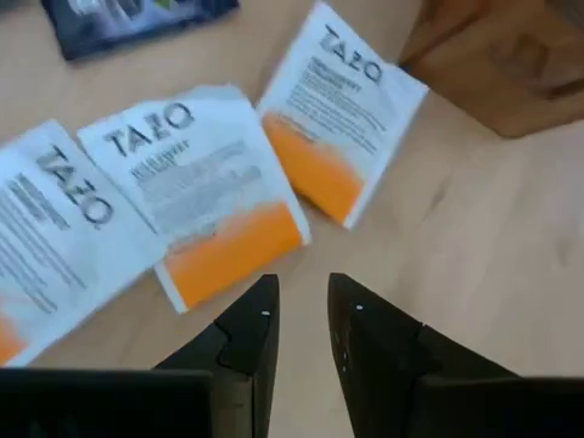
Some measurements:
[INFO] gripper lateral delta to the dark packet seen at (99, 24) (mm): left: 72
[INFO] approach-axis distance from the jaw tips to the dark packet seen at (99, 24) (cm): 7.4
